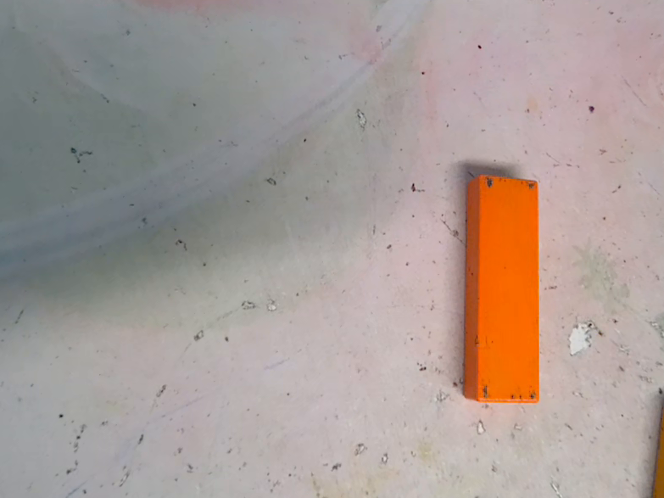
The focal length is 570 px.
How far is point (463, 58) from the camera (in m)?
0.264
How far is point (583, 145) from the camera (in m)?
0.274
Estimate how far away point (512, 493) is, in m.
0.241
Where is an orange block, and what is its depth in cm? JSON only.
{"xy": [500, 210], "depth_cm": 24.3}
